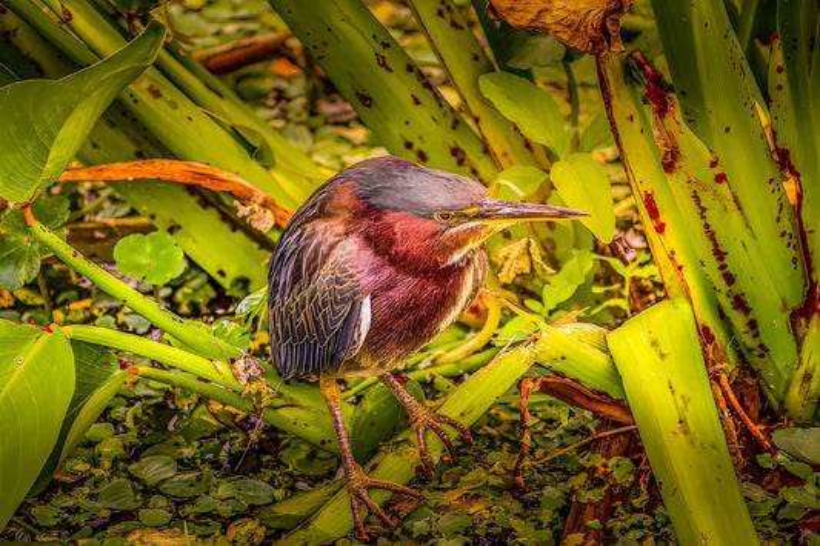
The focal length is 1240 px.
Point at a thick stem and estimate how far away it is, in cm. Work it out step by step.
Position in the image: (133, 297)
Edges: (26, 220), (239, 357)
Span in the image = sqrt((239 - 26)**2 + (357 - 220)**2) = 253 px
True span ~ 14.9 cm
Distance = focal length * true span / span in the image = 1240 * 14.9 / 253 = 73.0 cm
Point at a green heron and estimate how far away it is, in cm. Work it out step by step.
Position in the image: (382, 286)
Edges: (357, 536), (425, 169)
Span in the image = sqrt((425 - 357)**2 + (536 - 169)**2) = 373 px
True span ~ 19.7 cm
Distance = focal length * true span / span in the image = 1240 * 19.7 / 373 = 65.5 cm
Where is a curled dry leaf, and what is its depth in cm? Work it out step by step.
Position in the image: (193, 176)
Edges: (63, 173), (291, 213)
Span in the image = sqrt((291 - 63)**2 + (213 - 173)**2) = 231 px
True span ~ 15.4 cm
Distance = focal length * true span / span in the image = 1240 * 15.4 / 231 = 82.7 cm
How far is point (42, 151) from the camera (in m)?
0.683
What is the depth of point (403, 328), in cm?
66.3
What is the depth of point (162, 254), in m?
0.828
